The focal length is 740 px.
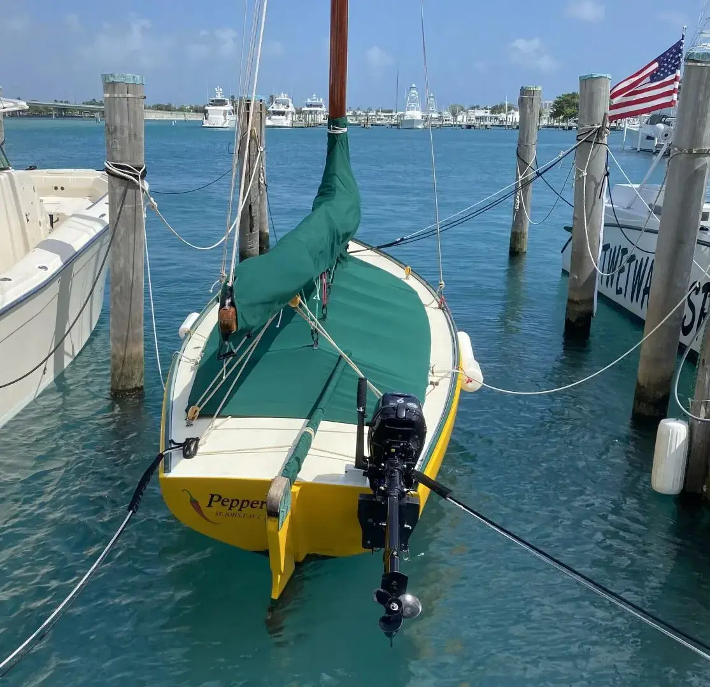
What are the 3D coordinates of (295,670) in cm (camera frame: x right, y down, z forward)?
(-41, 227, 511)

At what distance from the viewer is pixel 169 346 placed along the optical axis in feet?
37.5

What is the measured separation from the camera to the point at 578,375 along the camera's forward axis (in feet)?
34.9

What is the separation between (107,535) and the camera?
6.59 meters

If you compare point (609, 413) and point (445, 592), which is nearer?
point (445, 592)

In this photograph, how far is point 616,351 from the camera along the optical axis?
37.8ft

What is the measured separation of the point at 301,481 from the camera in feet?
16.7

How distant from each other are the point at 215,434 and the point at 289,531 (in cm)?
108

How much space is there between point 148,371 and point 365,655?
19.9ft

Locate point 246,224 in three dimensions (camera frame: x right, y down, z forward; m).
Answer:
(-2.17, -2.36, 14.67)

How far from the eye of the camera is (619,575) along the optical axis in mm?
6191

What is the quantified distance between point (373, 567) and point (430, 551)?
603 millimetres

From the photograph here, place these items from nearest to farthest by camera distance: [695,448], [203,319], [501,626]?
1. [501,626]
2. [695,448]
3. [203,319]

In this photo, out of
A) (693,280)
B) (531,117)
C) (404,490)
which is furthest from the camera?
(531,117)

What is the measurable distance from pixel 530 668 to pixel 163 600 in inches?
110

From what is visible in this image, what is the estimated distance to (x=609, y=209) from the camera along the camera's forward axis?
14180mm

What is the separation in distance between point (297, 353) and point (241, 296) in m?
1.30

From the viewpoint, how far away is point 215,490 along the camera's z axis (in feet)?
16.7

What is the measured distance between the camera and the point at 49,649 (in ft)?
17.3

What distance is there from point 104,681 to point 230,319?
2.61 metres

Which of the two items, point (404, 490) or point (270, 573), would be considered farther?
point (270, 573)

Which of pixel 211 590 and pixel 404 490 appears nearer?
pixel 404 490

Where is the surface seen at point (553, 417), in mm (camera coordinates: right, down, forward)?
(2480, 926, 9211)
